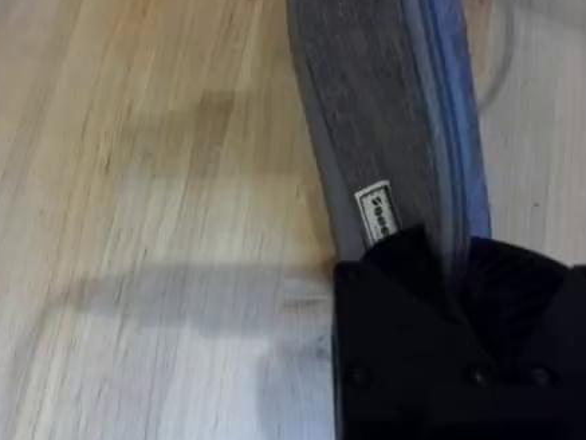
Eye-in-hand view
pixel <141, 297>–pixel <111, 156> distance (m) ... 0.07
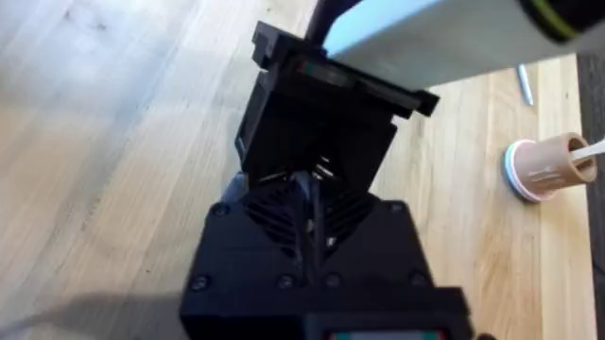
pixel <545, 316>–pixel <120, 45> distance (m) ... 0.52
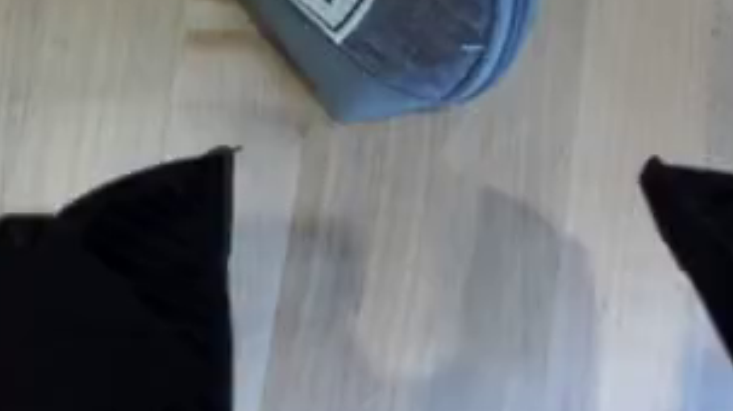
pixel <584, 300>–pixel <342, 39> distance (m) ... 0.12
